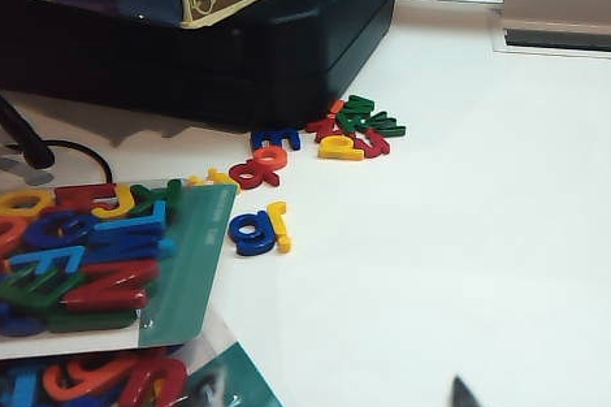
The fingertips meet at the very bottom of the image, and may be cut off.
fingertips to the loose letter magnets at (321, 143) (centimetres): 33.0
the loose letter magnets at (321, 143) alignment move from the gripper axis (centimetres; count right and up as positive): (-4.3, -11.1)
